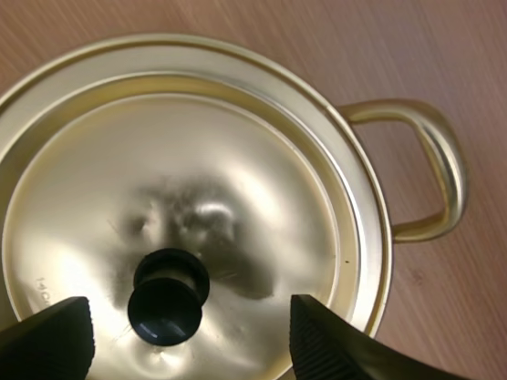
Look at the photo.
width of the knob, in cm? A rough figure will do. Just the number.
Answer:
2
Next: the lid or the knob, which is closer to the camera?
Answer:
knob
